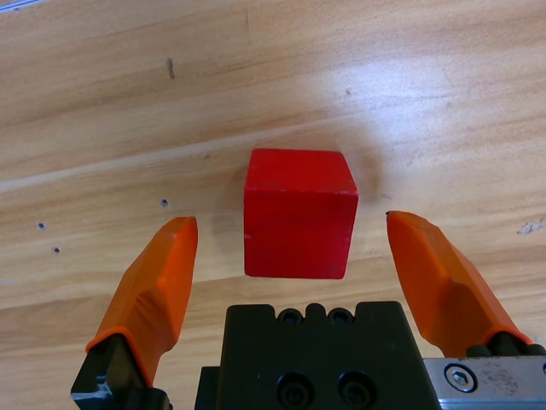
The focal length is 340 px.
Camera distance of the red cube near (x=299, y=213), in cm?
11.8 centimeters.
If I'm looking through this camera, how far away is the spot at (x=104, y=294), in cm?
19.7 centimeters.
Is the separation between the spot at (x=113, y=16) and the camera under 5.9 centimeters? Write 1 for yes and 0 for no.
0
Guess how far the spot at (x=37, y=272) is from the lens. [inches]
7.5 inches.
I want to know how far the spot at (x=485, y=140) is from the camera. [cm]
14.5 centimeters.
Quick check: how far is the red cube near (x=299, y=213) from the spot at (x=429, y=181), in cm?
7.5 centimeters.
